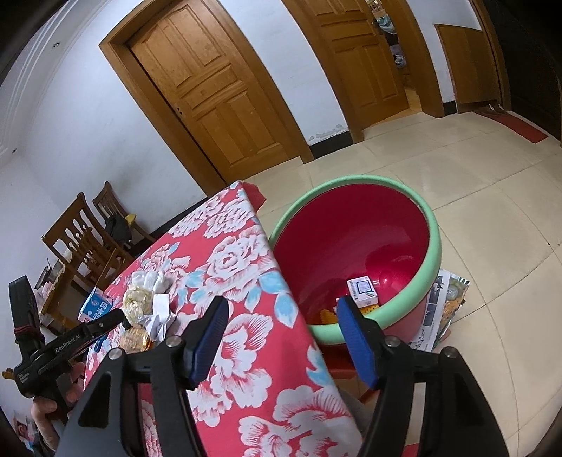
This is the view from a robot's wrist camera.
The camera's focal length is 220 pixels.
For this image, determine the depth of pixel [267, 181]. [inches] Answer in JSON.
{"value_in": 68.9}
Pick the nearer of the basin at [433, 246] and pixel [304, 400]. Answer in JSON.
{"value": "pixel [304, 400]"}
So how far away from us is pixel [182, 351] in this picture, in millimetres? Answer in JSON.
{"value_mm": 72}
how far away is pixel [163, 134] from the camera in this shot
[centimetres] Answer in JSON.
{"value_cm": 140.6}
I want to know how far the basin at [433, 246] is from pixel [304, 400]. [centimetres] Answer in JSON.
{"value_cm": 17.6}
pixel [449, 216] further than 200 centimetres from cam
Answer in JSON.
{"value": false}
